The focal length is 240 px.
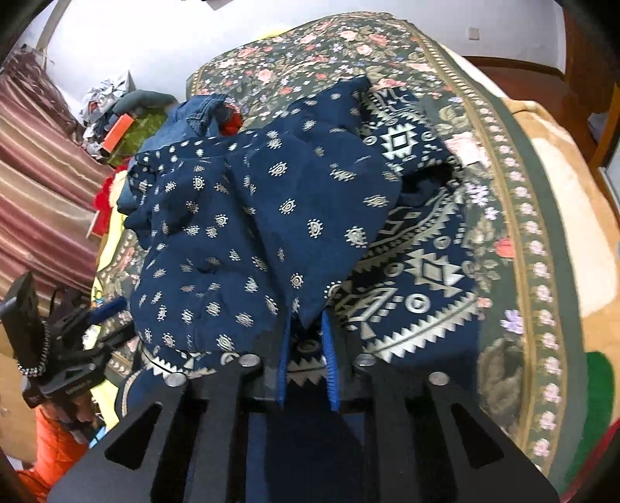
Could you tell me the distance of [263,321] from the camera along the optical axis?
131 millimetres

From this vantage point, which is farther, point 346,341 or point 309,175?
point 309,175

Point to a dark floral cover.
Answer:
(523,217)

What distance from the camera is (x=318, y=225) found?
0.13m

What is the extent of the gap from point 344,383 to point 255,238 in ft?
0.38

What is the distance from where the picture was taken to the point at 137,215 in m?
0.29

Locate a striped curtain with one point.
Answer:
(43, 186)

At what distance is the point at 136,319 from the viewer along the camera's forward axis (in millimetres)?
153

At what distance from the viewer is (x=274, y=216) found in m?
0.15

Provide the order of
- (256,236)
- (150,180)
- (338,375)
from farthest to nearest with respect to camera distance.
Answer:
(150,180) → (256,236) → (338,375)

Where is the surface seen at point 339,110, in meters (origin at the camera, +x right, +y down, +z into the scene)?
(0.035, -0.139, 0.194)

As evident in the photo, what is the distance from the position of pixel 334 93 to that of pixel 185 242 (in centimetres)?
20.3

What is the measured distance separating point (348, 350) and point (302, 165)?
0.367ft

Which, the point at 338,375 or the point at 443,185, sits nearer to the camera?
the point at 338,375

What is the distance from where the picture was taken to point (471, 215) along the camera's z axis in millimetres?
160

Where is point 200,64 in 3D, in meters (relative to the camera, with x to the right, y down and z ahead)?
(-0.666, -1.263, 1.083)

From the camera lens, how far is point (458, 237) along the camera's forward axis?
13.7 centimetres

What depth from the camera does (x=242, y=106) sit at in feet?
1.46

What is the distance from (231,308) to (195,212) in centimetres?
8.4
